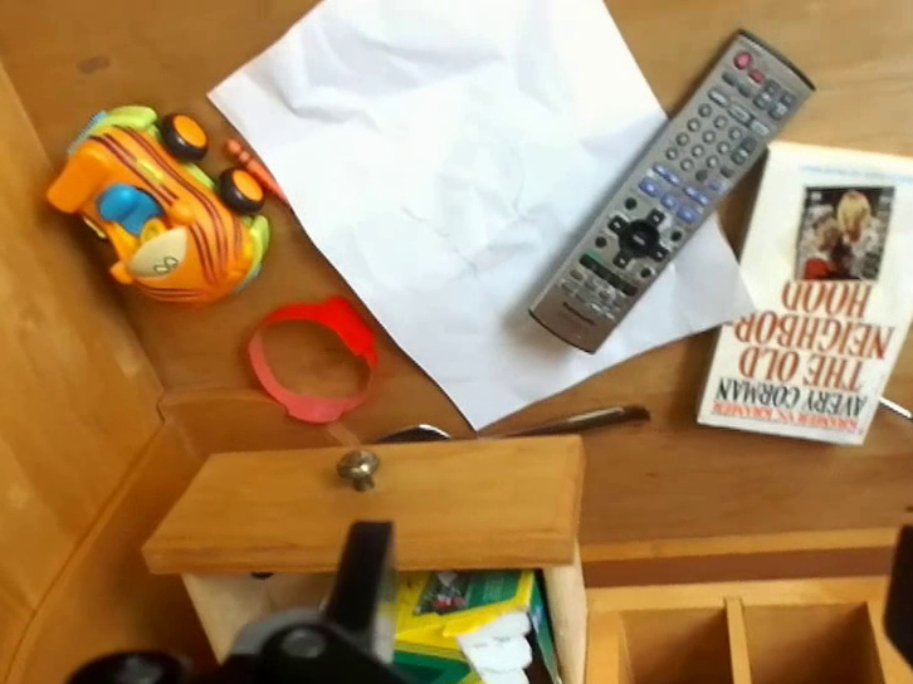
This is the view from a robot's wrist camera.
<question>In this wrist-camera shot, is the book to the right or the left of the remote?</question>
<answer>Right.</answer>
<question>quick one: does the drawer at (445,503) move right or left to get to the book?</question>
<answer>Right.</answer>
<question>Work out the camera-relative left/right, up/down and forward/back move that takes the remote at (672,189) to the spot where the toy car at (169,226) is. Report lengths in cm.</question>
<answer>Left 28.5cm, down 1.5cm and forward 2.2cm.</answer>
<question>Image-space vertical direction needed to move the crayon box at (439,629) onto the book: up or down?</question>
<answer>Up.</answer>
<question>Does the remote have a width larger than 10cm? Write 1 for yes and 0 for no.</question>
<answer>0</answer>
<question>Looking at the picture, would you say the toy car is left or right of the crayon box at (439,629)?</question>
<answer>Left.</answer>
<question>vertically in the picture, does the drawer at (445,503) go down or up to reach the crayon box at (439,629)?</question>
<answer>Down.</answer>
